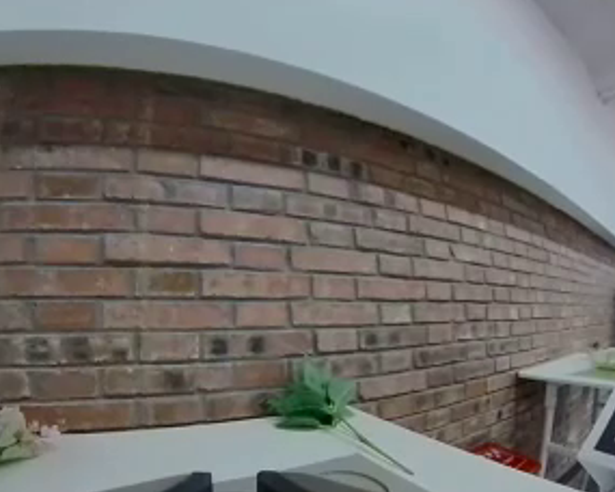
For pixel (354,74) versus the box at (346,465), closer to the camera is the box at (346,465).
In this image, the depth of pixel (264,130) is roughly 72.5 cm.
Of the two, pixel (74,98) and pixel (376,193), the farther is pixel (376,193).
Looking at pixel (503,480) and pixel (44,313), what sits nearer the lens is pixel (503,480).
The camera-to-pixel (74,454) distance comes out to 32.1 cm.
